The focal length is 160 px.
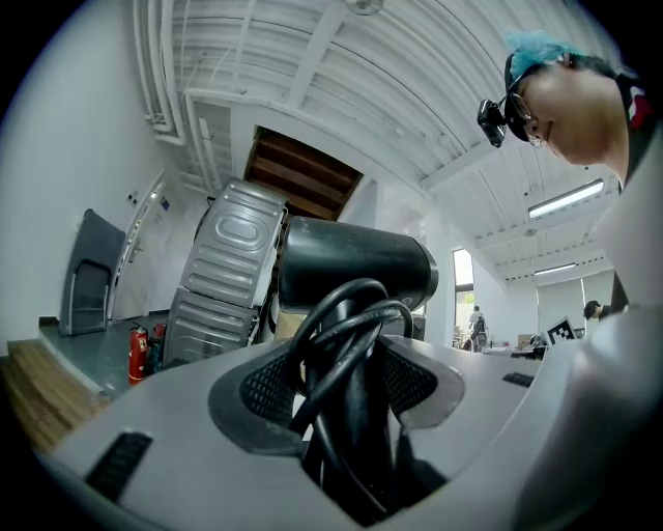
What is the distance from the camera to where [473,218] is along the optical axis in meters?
2.020

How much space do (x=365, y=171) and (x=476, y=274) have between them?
414.3cm

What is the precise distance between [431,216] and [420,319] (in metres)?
1.324

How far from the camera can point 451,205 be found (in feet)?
6.354

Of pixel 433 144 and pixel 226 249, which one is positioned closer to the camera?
pixel 226 249

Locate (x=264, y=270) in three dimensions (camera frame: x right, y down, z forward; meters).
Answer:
(-0.461, 0.049, 1.012)

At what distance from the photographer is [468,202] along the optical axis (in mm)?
1789

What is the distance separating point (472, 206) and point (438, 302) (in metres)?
1.656

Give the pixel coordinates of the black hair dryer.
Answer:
(352, 263)

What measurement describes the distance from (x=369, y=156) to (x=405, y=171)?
1.731ft

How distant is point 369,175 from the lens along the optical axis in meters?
1.552

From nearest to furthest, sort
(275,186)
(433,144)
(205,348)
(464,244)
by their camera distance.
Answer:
(205,348) < (433,144) < (275,186) < (464,244)

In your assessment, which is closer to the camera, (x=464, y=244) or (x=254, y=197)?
(x=254, y=197)

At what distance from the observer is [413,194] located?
1649 mm

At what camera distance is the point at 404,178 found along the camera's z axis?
1507 mm

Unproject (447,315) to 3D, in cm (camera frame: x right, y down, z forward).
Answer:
(117.9, 54.5, 135.5)

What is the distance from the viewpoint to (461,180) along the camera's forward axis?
5.027 feet

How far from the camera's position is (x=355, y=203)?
79.77 inches
